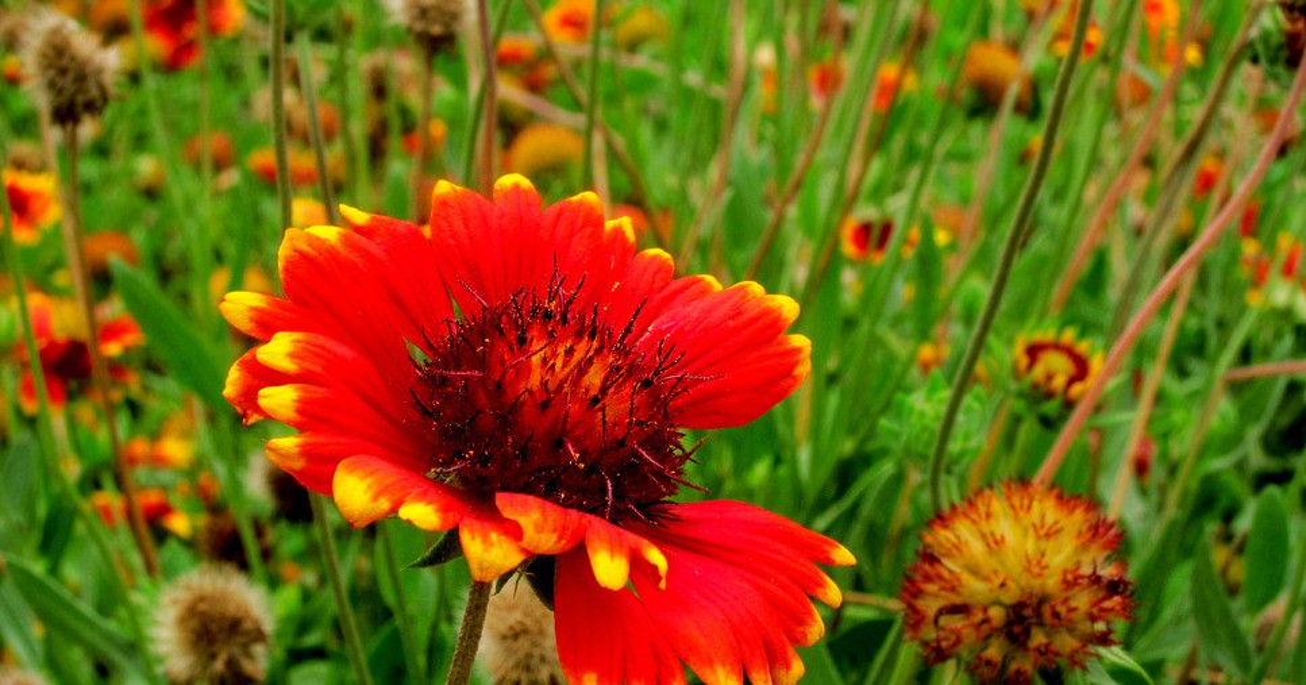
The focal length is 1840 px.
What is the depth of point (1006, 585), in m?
0.28
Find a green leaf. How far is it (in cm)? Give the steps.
Pixel: (170, 335)
Opposite edges: (114, 261), (226, 406)
Span in the image = sqrt((226 - 114)**2 + (406 - 261)**2) = 183 px
Physical span ~ 3.4 cm
Distance from the camera = focal length * physical span / span in the image = 1840 * 3.4 / 183 = 34.2 cm
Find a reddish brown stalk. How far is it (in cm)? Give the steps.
Pixel: (97, 354)
Opposite edges: (65, 127), (154, 577)
Span in the image = sqrt((154 - 65)**2 + (577 - 127)**2) = 459 px
Physical span ~ 9.7 cm
Distance from the camera = focal length * physical span / span in the image = 1840 * 9.7 / 459 = 38.9 cm
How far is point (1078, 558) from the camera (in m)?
0.29
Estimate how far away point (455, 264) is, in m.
0.29
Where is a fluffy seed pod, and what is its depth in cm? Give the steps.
Pixel: (68, 68)
Opposite edges: (41, 12), (92, 118)
Span in the image = sqrt((92 - 41)**2 + (118 - 12)**2) = 118 px
Physical span ~ 2.5 cm
Distance from the camera = focal length * physical span / span in the image = 1840 * 2.5 / 118 = 39.0 cm
